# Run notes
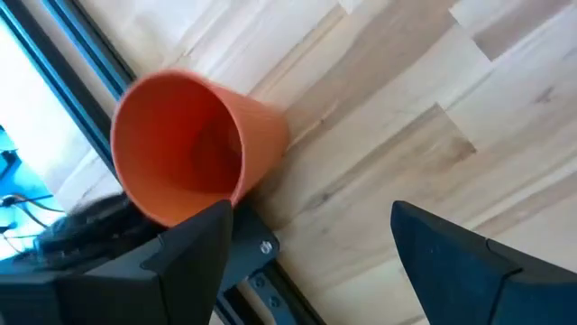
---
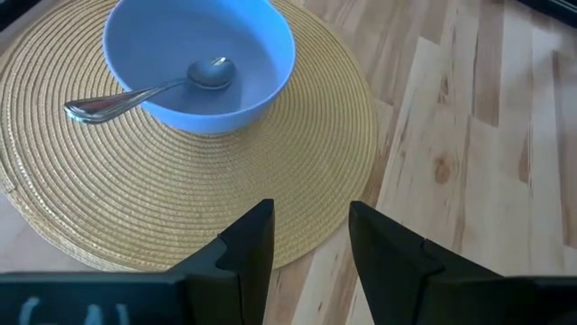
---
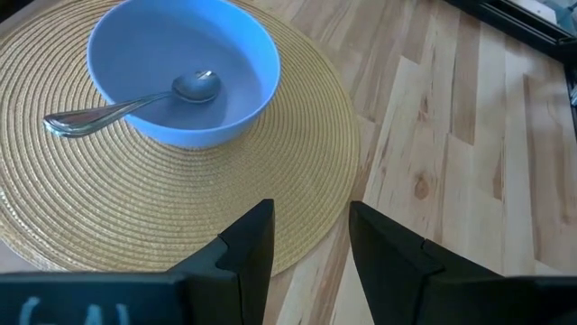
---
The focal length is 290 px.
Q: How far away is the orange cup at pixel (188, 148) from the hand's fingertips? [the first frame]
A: Something like 14.8 cm.
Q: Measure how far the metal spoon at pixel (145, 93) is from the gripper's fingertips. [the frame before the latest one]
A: Distance is 16.1 cm.
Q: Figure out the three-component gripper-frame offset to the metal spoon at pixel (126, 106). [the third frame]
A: That's 12.3 cm left, 2.5 cm up and 10.4 cm forward.
